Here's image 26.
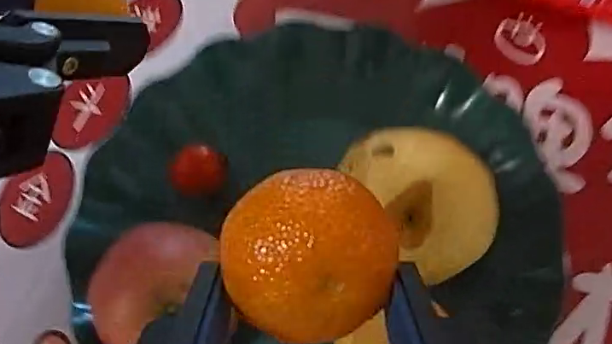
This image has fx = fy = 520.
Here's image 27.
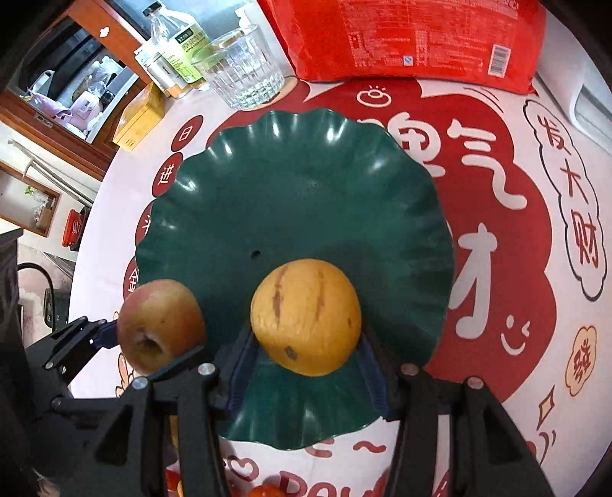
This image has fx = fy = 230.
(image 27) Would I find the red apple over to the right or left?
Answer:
Left.
